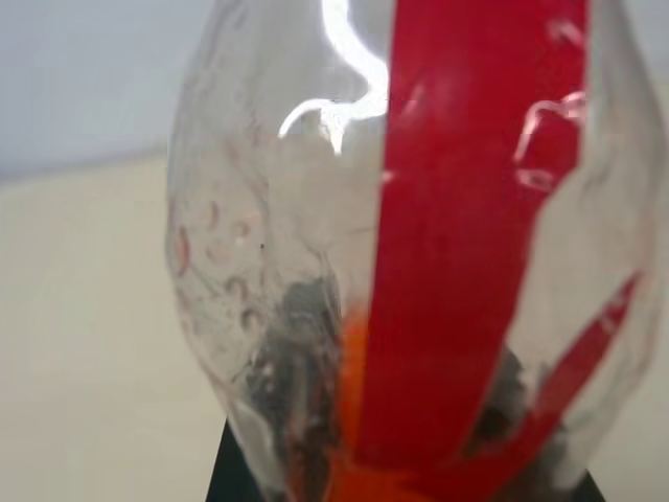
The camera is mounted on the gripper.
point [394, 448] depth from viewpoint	6 centimetres.
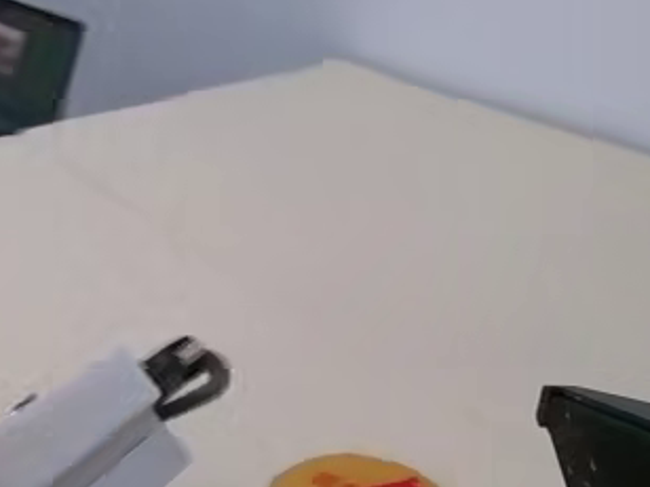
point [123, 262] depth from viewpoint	50 centimetres.
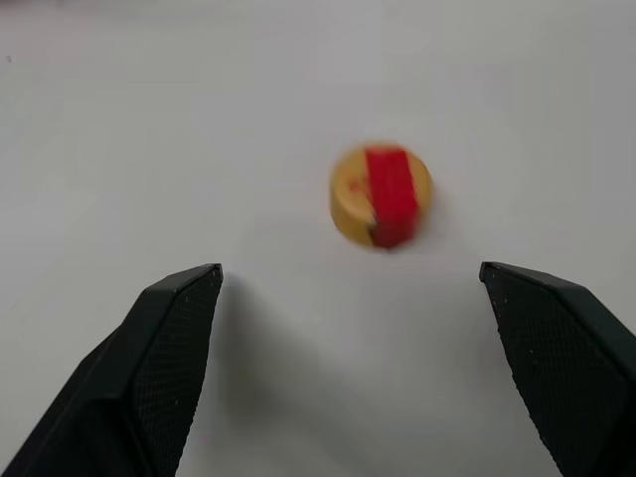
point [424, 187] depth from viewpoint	10 centimetres.
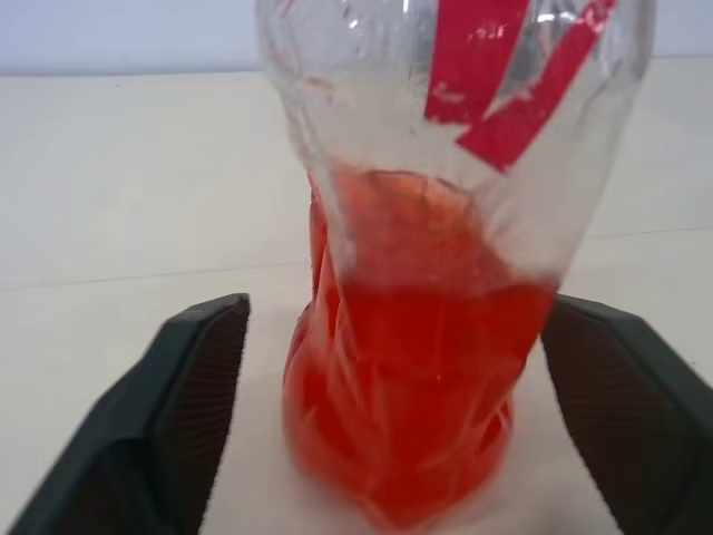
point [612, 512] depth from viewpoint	7 centimetres.
